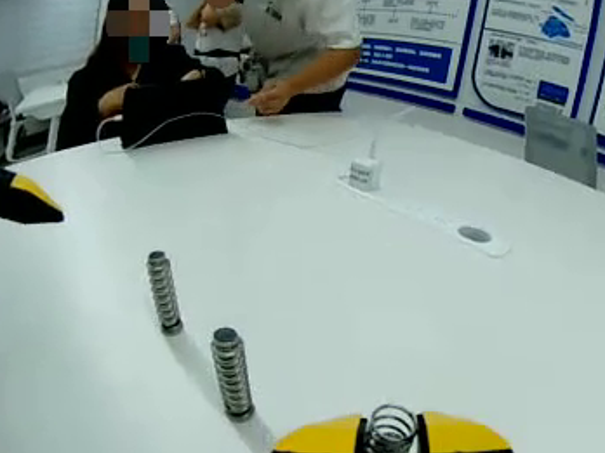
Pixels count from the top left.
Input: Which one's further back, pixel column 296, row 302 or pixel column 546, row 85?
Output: pixel column 546, row 85
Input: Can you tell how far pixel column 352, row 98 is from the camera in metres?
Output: around 2.748 m
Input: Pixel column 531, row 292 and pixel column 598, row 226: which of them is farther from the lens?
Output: pixel column 598, row 226
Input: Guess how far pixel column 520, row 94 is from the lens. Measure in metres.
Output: around 1.719 m
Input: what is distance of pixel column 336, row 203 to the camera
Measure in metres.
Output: around 0.446 m
